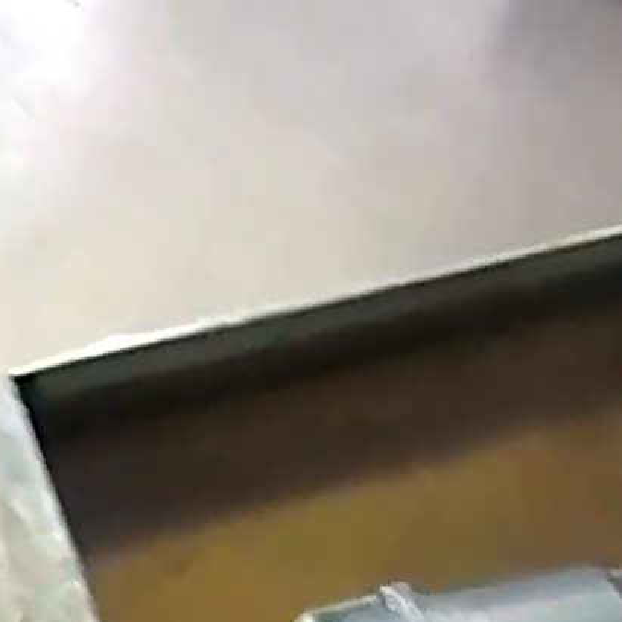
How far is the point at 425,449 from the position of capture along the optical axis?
1.086 meters

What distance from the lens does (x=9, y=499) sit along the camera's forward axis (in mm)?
768

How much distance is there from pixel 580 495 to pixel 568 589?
205 millimetres

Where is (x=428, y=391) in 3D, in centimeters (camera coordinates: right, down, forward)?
(10.6, 7.4, 106.0)

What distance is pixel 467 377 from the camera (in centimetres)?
105.1

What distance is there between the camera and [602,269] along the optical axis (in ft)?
3.583

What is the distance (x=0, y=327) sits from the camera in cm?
216.7

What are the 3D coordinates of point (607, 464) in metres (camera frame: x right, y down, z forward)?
(0.261, 0.137, 1.043)

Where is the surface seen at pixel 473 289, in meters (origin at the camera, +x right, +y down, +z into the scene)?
(0.136, -0.017, 0.988)

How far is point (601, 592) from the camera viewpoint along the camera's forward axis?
86.2 centimetres

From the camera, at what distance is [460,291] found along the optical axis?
98.8cm

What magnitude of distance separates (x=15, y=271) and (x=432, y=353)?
1412mm

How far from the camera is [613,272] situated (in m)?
1.102

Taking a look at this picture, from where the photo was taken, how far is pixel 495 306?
100.2 cm
